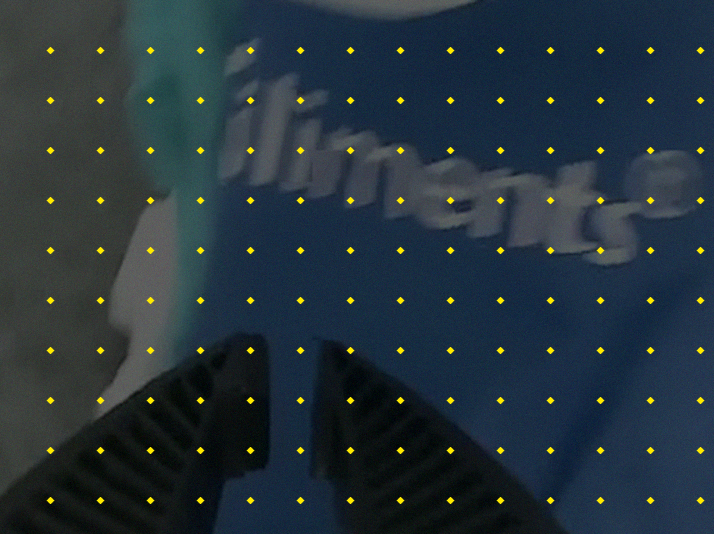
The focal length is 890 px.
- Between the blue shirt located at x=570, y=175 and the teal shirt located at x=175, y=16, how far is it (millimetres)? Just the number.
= 85
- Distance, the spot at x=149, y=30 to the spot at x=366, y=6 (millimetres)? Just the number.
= 46
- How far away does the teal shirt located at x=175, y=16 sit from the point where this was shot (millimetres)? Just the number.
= 169
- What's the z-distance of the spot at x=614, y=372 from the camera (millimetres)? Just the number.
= 189
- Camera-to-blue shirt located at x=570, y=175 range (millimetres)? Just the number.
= 182
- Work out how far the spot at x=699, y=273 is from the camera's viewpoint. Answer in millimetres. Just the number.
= 188
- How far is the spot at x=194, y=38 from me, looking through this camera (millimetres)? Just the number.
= 169
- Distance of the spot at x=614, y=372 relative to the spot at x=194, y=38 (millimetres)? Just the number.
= 109
